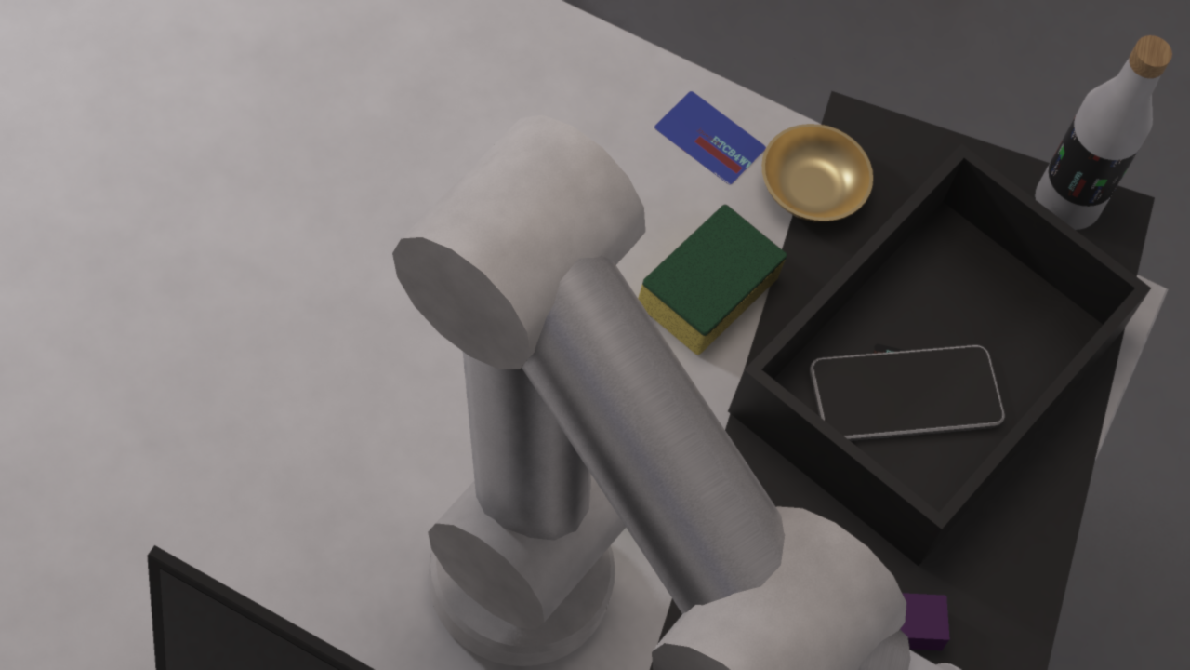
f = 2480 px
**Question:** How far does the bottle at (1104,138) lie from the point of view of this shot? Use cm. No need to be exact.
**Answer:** Around 205 centimeters

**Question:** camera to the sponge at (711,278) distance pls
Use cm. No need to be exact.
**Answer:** Around 205 centimeters

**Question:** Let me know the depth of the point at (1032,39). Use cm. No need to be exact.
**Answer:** Around 333 centimeters

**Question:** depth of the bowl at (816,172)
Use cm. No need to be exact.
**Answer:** Around 216 centimeters

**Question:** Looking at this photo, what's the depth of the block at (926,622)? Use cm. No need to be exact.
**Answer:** Around 195 centimeters

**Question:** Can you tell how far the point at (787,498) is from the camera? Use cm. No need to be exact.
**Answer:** Around 201 centimeters

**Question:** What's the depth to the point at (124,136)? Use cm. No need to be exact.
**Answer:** Around 209 centimeters

